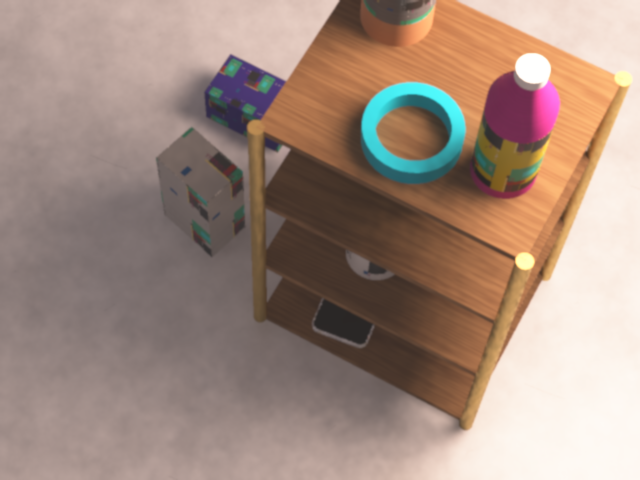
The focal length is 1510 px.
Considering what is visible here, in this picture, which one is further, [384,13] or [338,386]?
[338,386]

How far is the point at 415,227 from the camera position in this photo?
5.425 ft

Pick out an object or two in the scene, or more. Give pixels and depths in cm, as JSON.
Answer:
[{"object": "box", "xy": [201, 191], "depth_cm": 186.0}, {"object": "bottle", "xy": [515, 129], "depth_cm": 136.7}]

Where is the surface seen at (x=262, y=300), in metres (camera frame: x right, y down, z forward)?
(-0.072, 0.076, 1.898)

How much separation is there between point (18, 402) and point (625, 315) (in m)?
0.794

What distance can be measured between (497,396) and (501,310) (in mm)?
391

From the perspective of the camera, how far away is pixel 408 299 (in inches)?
70.63

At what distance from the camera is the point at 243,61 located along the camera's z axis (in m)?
2.051

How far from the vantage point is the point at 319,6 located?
7.134 feet

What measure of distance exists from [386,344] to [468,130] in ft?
1.619

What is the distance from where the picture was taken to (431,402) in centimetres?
191.2

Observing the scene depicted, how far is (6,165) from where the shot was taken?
2.050 m

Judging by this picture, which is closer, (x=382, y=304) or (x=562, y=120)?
(x=562, y=120)

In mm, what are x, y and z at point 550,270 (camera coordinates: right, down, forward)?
(301, 40, 1968)

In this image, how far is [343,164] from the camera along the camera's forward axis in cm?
150.0

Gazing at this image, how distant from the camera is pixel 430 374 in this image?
1.928 meters

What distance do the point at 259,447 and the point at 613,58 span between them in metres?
0.763
